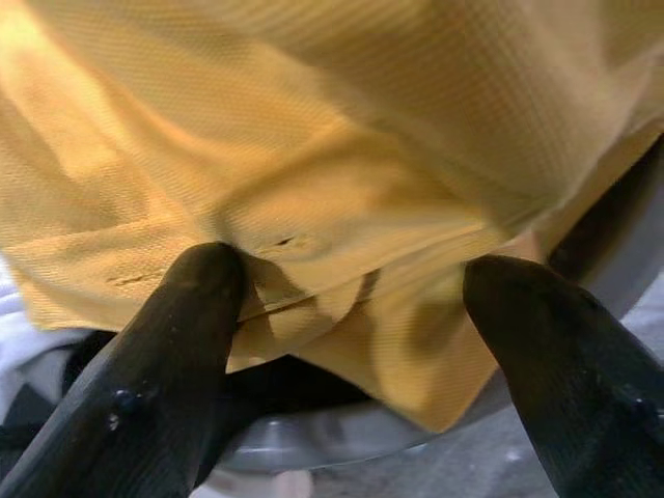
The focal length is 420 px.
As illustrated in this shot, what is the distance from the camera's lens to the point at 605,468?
6.1 centimetres

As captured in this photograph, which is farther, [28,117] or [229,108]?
[28,117]

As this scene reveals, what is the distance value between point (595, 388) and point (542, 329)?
0.013 m

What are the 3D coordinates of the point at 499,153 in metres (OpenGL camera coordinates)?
(0.025, 0.014, -0.063)

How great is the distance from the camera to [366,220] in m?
0.078

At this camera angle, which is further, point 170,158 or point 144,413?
point 170,158

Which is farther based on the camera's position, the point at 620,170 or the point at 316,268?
the point at 620,170

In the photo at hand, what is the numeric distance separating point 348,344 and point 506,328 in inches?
1.44

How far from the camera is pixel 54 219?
99mm

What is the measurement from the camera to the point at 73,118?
0.293 ft

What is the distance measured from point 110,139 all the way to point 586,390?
9.7 cm

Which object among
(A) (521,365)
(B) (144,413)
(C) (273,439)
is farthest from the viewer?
(C) (273,439)

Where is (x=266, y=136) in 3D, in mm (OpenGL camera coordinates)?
(-12, 20, -75)

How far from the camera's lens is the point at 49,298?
11.0 cm

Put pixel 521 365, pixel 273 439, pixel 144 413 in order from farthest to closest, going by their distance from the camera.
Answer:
pixel 273 439 > pixel 521 365 > pixel 144 413

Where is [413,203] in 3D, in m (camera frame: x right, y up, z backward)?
(0.014, 0.008, -0.075)

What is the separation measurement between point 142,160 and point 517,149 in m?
0.069

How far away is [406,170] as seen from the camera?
7.3cm

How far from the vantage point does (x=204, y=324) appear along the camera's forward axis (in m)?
0.074

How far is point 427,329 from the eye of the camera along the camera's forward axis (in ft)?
0.323

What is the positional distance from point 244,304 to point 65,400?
43 mm

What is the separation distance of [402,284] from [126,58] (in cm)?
6.9

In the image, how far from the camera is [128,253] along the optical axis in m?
0.098
